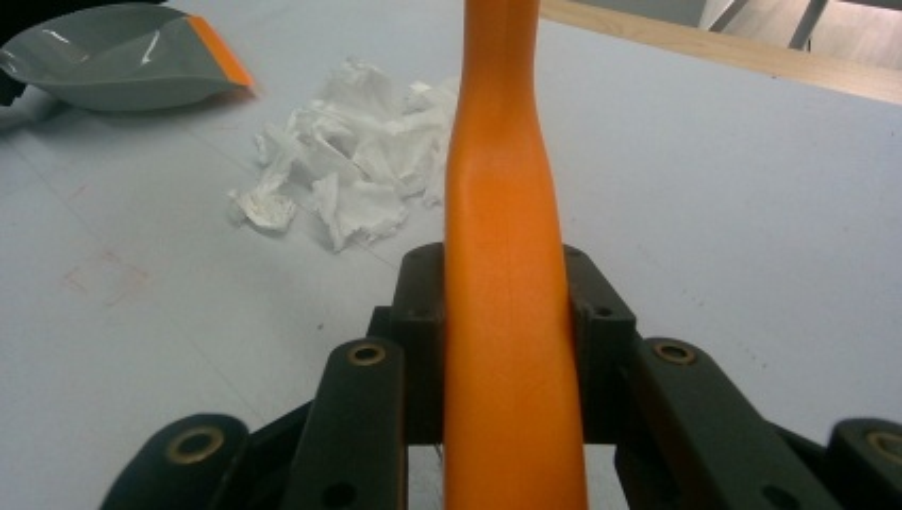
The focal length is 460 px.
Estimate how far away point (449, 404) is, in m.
0.076
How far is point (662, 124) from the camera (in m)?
0.308
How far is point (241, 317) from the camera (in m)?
0.225
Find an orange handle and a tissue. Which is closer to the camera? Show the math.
Orange handle: pixel (515, 468), depth ≈ 6.9 cm
Tissue: pixel (358, 145), depth ≈ 27.3 cm
Compare the depths: 6.9 < 27.3
Closer: orange handle
